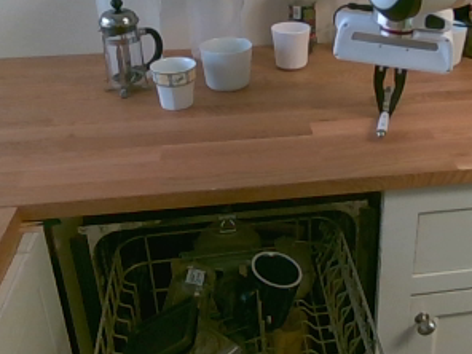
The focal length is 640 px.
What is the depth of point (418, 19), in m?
0.988
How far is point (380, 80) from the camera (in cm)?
108.1
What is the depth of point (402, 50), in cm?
103.8
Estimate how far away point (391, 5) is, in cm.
85.1
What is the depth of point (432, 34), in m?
1.004
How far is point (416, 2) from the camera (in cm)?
84.2
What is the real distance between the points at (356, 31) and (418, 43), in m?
0.103
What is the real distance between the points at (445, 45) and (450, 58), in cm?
2.4
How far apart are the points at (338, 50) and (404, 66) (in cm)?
11.1
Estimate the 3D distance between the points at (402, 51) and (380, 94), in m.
0.092
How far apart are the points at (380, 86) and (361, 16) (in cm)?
12.7
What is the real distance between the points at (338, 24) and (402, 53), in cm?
11.4
